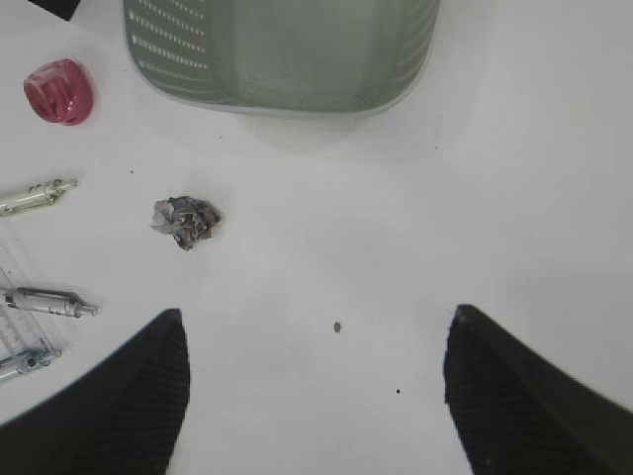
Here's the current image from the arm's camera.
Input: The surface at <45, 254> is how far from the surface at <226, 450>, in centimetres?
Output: Close to 18.9 cm.
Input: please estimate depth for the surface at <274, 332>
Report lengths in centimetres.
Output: 33.4 cm from the camera.
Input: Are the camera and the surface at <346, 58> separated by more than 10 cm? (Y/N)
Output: Y
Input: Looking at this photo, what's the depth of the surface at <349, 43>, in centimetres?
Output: Roughly 31.3 cm.
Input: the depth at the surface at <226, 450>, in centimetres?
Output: Depth: 34.3 cm.
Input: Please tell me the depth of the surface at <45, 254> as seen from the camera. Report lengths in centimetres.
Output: Approximately 34.8 cm.
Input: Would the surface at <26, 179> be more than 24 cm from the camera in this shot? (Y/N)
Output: Y
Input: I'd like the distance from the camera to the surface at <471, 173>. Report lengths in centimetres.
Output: I'd estimate 31.1 cm.
